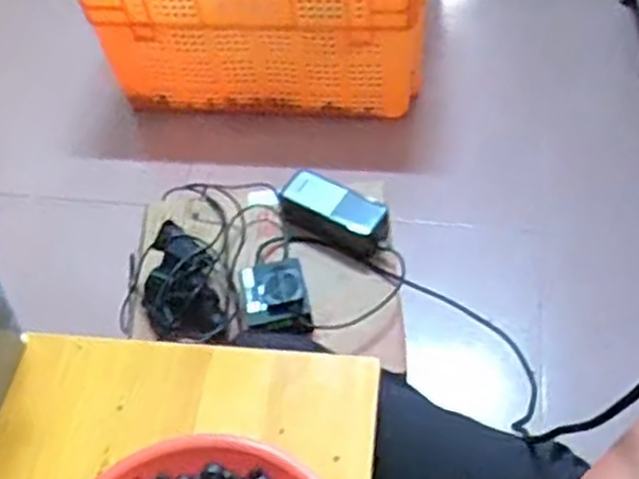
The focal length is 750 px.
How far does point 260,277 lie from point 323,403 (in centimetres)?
33.6

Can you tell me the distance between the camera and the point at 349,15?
117.0 cm

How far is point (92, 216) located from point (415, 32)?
26.01 inches

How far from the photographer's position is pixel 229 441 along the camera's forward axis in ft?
1.58

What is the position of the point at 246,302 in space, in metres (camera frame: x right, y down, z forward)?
(-0.081, 0.069, 0.840)

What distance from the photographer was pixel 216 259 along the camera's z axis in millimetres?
900

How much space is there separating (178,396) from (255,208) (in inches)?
17.75

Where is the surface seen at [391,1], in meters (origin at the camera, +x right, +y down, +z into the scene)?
(0.109, -0.363, 1.135)

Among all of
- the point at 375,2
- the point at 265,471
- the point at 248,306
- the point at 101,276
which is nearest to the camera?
the point at 265,471

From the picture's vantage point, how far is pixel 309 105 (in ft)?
4.42

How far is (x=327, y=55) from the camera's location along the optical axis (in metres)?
1.25

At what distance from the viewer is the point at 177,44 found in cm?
127.5

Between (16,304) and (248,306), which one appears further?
(16,304)

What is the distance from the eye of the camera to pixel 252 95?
52.85 inches

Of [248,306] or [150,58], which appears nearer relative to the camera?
[248,306]

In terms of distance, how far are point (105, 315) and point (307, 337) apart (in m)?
0.77

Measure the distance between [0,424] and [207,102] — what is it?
0.92m

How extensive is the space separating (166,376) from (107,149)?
6.693 ft

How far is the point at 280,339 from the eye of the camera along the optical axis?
82.7cm

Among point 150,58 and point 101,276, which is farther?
point 101,276

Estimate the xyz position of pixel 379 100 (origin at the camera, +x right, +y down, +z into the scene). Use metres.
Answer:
(0.106, -0.248, 1.329)

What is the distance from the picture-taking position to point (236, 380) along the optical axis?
534 mm

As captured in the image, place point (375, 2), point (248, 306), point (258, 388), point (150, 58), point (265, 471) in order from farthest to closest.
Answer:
point (150, 58) → point (375, 2) → point (248, 306) → point (258, 388) → point (265, 471)
